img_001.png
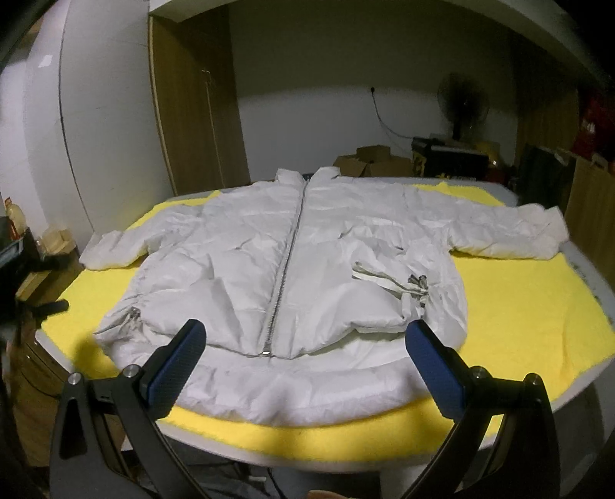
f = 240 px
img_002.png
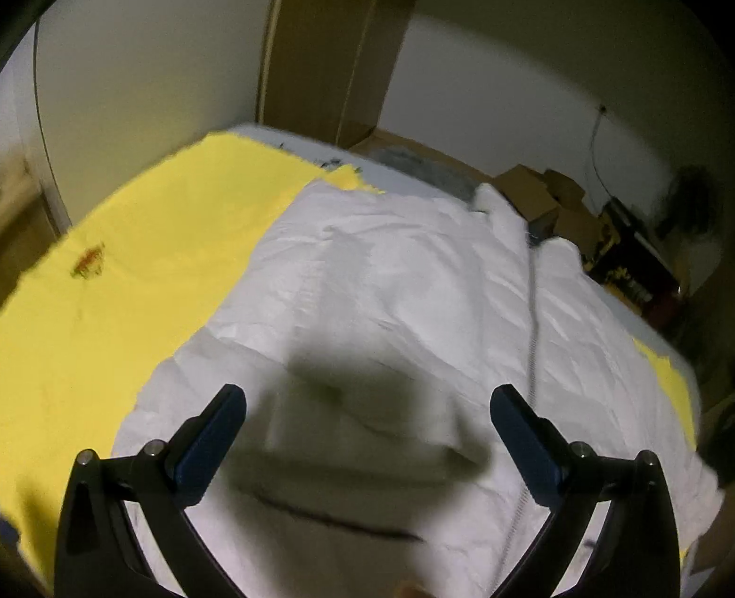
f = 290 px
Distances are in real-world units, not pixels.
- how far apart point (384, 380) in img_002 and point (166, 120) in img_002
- 0.546 meters
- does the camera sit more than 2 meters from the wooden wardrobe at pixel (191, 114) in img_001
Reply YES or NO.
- NO
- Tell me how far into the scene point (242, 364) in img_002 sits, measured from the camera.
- 0.179 meters
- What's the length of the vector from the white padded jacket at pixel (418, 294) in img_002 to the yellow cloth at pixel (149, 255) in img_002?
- 0.283 meters
